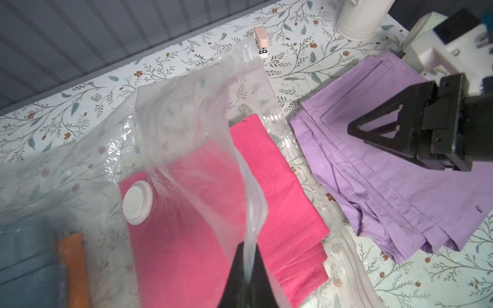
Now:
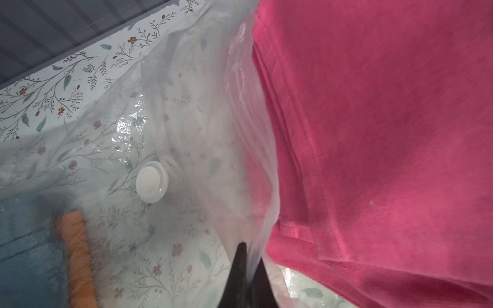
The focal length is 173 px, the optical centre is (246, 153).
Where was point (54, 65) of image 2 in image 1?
[63, 93]
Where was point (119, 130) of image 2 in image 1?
[122, 156]
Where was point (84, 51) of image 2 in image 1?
[92, 82]
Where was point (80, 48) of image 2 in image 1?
[88, 77]
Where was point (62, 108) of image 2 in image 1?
[68, 134]
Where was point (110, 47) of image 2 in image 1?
[117, 79]
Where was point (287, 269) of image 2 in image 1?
hidden
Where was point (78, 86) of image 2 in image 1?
[85, 113]
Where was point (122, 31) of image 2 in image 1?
[129, 65]
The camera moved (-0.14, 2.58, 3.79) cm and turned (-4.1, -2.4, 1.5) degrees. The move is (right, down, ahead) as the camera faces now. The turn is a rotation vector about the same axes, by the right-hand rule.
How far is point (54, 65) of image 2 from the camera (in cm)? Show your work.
Match in image 1: (63, 93)
Lens distortion: small, but non-square pixels can throw off triangulation
Depth by eye ≈ 35.7 cm
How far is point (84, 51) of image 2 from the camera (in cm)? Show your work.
Match in image 1: (92, 82)
Lens distortion: small, but non-square pixels can throw off triangulation
Depth by eye ≈ 35.8 cm
